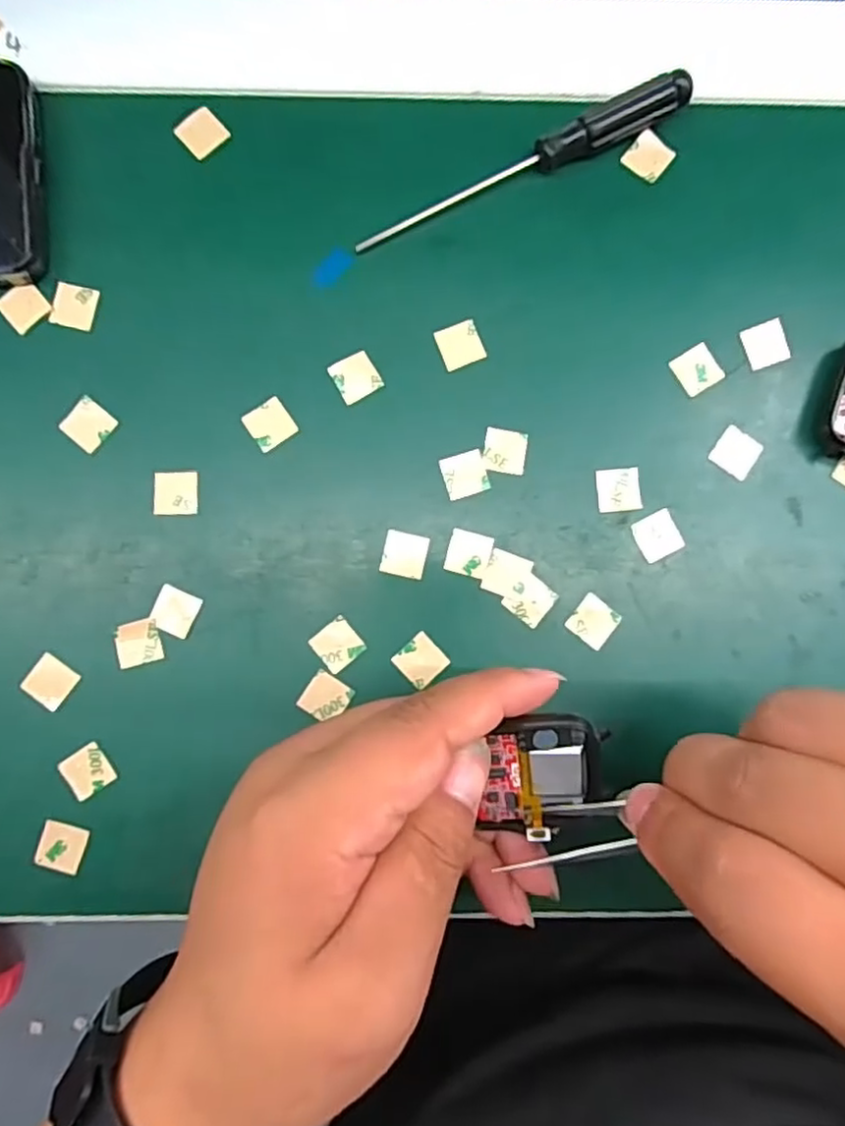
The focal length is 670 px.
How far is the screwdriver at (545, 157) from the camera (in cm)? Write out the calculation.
Edges: (355, 247), (692, 85)
True size across the line of sight ≈ 13.5 cm
Size in pixels = sqrt((692 - 355)^2 + (247 - 85)^2) = 374 px
Depth = focal length * true size / size in pixels = 670 * 13.5 / 374 = 24.2 cm
